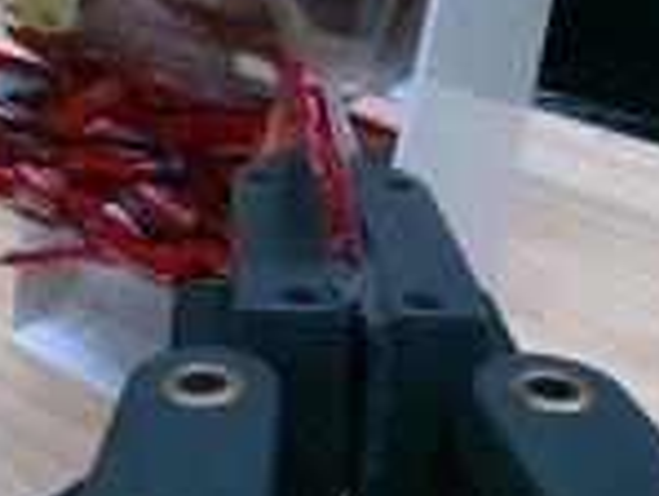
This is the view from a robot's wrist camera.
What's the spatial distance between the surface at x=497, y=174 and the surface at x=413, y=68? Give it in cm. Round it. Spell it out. nine centimetres
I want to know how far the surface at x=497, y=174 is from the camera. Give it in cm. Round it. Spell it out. thirty-three centimetres
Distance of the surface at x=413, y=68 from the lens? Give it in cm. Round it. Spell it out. twenty-six centimetres
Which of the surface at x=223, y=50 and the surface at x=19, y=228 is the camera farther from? the surface at x=19, y=228
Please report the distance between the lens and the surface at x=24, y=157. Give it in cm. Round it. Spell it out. twenty-eight centimetres
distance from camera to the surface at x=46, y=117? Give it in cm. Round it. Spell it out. twenty-seven centimetres
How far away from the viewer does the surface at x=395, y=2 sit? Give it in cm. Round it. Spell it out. twenty-four centimetres
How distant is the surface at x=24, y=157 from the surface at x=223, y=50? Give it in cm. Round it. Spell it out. nine centimetres
